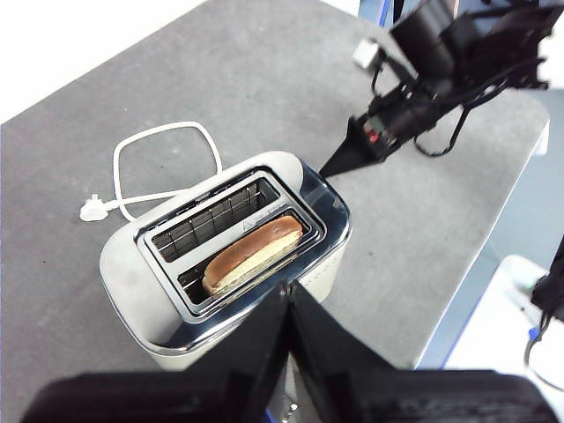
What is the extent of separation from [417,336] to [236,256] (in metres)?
0.320

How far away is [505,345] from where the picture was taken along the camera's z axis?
1.787ft

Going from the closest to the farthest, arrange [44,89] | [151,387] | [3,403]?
[151,387] < [3,403] < [44,89]

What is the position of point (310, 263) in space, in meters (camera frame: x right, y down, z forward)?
(0.022, 0.052, 0.399)

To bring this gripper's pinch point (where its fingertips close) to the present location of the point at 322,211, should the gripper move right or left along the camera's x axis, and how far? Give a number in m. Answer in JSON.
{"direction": "right", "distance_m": 0.036}

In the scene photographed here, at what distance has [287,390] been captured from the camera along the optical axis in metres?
0.500

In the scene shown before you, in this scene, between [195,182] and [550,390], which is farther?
[195,182]

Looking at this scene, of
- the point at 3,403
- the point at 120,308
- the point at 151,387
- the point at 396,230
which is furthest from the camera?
the point at 396,230

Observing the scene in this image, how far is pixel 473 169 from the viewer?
27.97 inches

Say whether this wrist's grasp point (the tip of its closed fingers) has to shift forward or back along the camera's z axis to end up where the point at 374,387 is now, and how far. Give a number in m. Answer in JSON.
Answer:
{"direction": "back", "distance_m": 0.069}

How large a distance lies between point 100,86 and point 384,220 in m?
0.593

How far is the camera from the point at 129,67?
2.666ft

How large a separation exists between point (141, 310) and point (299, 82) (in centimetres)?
59.4

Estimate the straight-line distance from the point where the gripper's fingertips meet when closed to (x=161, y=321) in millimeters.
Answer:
272

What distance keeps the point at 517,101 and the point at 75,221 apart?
2.772 ft

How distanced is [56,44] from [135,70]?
0.459 ft

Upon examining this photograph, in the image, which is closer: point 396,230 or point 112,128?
point 396,230

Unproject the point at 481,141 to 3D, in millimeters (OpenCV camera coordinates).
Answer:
(358, -131, 747)

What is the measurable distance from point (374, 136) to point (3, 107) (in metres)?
0.636

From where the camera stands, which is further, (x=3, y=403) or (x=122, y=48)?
(x=122, y=48)

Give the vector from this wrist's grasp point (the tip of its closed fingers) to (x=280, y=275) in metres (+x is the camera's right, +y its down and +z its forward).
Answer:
(-0.009, 0.032, 0.266)

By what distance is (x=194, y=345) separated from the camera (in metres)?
0.353

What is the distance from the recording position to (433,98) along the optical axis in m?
0.488

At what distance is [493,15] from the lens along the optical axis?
437mm

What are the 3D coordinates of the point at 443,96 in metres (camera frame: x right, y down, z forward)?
(0.187, -0.139, 0.485)

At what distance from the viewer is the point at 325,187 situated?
451mm

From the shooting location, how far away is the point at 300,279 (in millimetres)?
397
